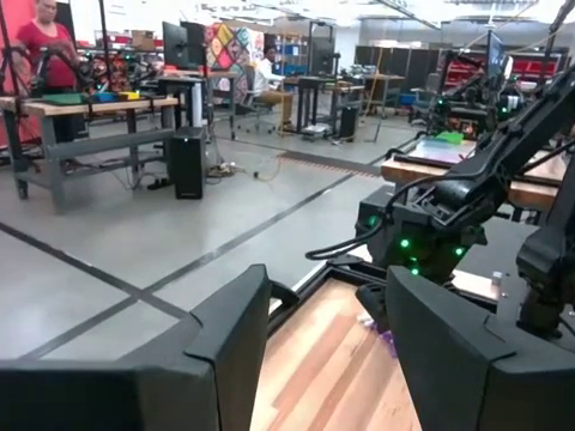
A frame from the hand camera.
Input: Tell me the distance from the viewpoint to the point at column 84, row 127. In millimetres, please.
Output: Approx. 3473 millimetres
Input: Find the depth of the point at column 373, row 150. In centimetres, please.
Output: Approx. 561.7 centimetres
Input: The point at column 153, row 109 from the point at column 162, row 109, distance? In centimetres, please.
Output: Approx. 29.9 centimetres
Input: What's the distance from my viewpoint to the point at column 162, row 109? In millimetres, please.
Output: Approx. 3980 millimetres
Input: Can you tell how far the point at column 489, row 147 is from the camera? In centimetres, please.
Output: Approx. 49.9 centimetres
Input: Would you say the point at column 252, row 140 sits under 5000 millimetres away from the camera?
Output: No
